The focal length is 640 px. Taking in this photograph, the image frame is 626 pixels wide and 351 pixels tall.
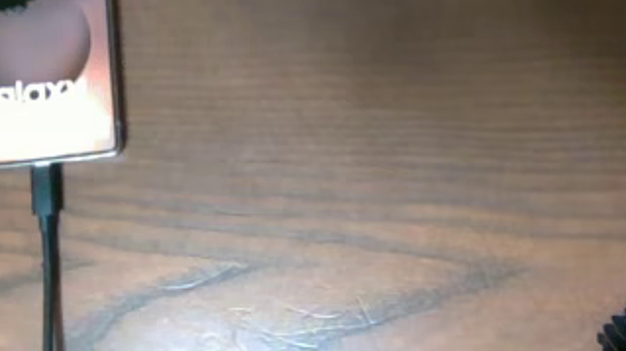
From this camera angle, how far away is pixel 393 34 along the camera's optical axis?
293mm

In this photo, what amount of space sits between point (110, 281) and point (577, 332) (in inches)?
8.11

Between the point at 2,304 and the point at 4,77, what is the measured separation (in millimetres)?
109

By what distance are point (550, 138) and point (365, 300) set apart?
108 millimetres

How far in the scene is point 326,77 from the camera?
293mm

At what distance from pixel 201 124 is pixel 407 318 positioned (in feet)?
0.416

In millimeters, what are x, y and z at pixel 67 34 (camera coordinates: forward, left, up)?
(298, 119, 68)

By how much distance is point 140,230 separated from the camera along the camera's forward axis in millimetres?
293

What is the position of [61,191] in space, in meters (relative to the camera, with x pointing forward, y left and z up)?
(0.297, 0.119, -0.007)

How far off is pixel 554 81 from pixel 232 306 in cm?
17.5

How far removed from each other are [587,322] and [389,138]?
0.373 feet

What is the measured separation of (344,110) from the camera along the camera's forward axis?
291 mm

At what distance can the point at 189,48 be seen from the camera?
29.8 cm

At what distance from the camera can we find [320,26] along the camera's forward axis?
295 millimetres

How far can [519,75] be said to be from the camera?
11.35 inches

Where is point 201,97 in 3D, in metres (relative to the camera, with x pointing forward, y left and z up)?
(0.296, 0.053, 0.037)

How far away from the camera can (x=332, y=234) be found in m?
0.287

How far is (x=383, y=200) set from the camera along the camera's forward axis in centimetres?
28.7
